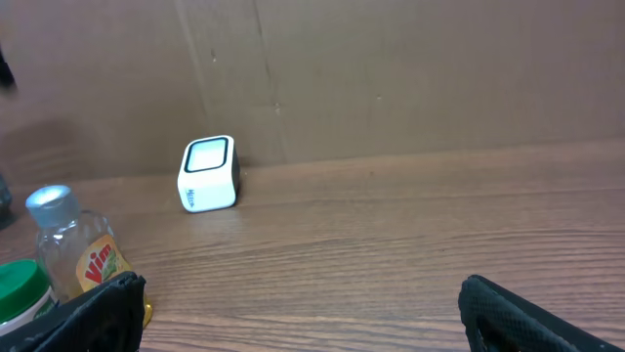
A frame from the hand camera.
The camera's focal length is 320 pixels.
Which fits the blank to make this false, farther from or closer to: 'the bottle near (x=79, y=256) is ___ the camera than the scanner'? Answer: farther from
With fake shallow focus locked on the nearest part of the scene, which of the scanner or the bottle near (x=79, y=256) would look softer? Answer: the scanner
From the camera's view, does putting your hand on the left side of the jar and pushing move the jar toward the scanner? Answer: yes
If the jar were removed, would the number of items to the right of the gripper, from the camera's view, go down? Answer: no
A person stands across from the camera looking straight at it. To that person, is the scanner on the right or left side of the bottle near (x=79, y=256)? Answer: left
Moving sideways at a steady speed, the bottle near (x=79, y=256) would exit the picture quickest by heading which way, left or right? Answer: left
